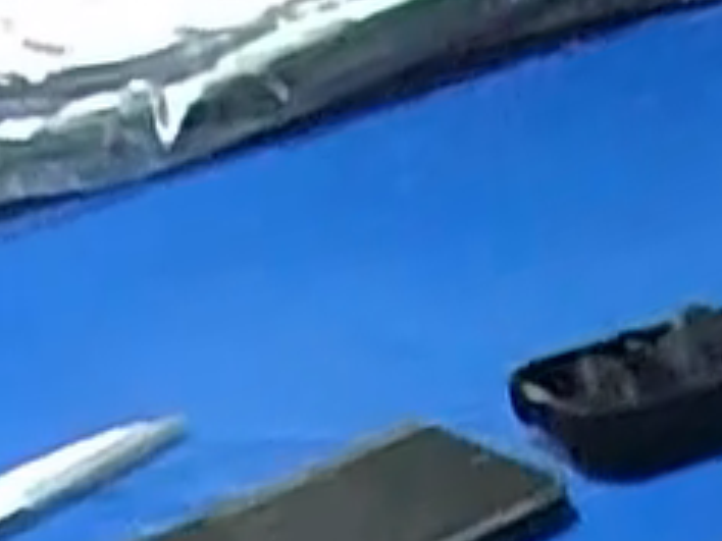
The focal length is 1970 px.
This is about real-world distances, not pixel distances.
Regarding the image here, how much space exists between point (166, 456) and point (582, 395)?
14.9 cm

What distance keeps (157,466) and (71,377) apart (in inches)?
12.65

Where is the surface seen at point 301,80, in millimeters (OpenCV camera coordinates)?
(-32, -101, 1051)

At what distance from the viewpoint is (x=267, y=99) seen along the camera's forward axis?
105.2 cm

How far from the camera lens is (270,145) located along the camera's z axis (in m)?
1.047

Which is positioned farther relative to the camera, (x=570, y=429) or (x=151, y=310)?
(x=151, y=310)

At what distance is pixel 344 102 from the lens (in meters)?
1.123

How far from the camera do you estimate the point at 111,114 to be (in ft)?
3.305

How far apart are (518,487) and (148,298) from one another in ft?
1.213

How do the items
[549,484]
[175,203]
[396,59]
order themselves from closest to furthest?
[549,484], [175,203], [396,59]

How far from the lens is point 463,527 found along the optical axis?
2.072ft

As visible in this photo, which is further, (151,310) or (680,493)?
(151,310)

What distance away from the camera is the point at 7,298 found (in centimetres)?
95.6

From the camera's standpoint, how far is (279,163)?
1031 mm

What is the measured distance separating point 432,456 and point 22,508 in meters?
0.140

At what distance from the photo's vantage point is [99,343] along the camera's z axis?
100.5 cm

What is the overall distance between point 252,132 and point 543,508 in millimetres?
448

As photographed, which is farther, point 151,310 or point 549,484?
point 151,310

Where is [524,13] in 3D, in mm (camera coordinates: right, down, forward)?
(99, -155, 1187)

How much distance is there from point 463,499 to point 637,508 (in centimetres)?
6.8

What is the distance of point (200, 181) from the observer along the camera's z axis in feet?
3.268

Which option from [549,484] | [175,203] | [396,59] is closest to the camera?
[549,484]

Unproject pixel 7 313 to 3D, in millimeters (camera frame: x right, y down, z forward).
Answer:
(-172, 21, 961)
